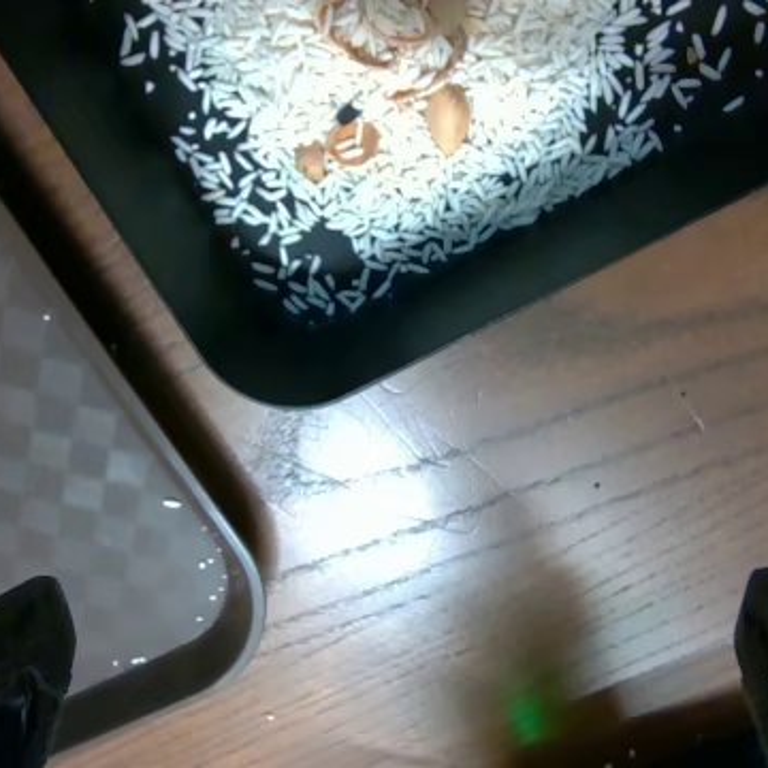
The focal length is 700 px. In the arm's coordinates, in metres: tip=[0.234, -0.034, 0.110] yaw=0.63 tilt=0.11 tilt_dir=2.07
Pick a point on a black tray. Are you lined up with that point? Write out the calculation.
Black tray: at (295, 363)
Where the gripper would land: (386, 367)
Offset right in the image ≈ -0.026 m
Offset up in the image ≈ 0.007 m
Image right, in the arm's axes = (cos(yaw), sin(yaw)) = (cos(0.63), sin(0.63)) = (0.808, 0.589)
Image up, in the arm's axes = (-sin(yaw), cos(yaw)) = (-0.589, 0.808)
Move = offset right × image right + offset up × image up = -0.026 × (0.808, 0.589) + 0.007 × (-0.589, 0.808) = (-0.025, -0.010) m
Goal = tip + move = (0.234, -0.034) + (-0.025, -0.010) = (0.209, -0.044) m
Distance to move = √((-0.025)² + (-0.010)²) = 0.027 m
Lined up (within 0.02 m)? 0.027 ≥ 0.02, so no
